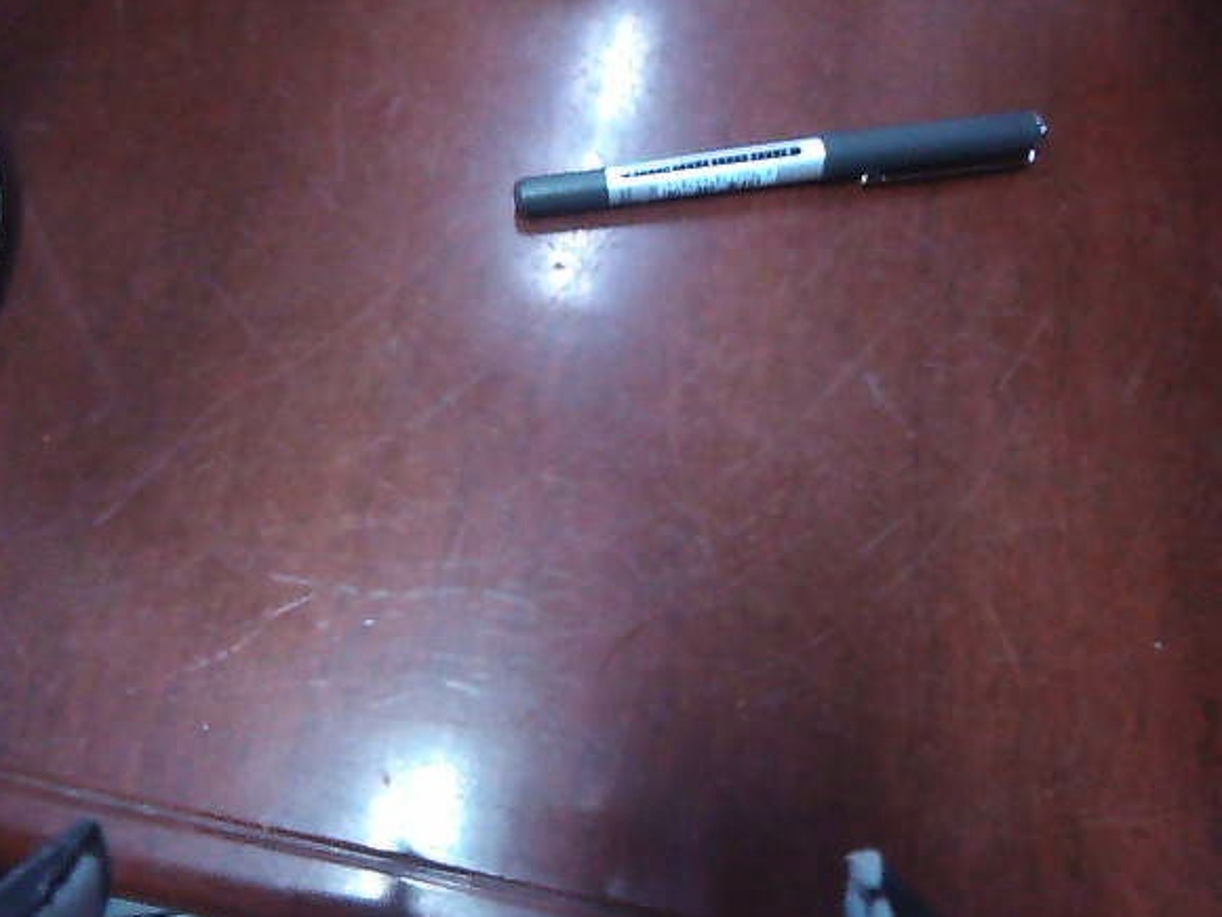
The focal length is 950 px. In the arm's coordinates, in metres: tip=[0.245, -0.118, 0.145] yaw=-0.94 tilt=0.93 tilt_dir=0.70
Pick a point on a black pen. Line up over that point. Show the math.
Black pen: pixel (980, 142)
Spot straight below the gripper: (563, 897)
Offset right in the picture ≈ 0.103 m
Offset up in the picture ≈ 0.176 m
Picture right, in the arm's axes = (cos(yaw), sin(yaw)) = (cos(-0.94), sin(-0.94)) = (0.590, -0.808)
Picture up, in the arm's axes = (-sin(yaw), cos(yaw)) = (0.808, 0.590)
Move = offset right * picture right + offset up * picture up = 0.103 * (0.590, -0.808) + 0.176 * (0.808, 0.590) = (0.203, 0.021) m
New position = tip + move = (0.245, -0.118) + (0.203, 0.021) = (0.448, -0.097) m
Distance to move = sqrt(0.203^2 + 0.021^2) = 0.204 m
Already lined up (within 0.02 m)? 0.204 >= 0.02, so no
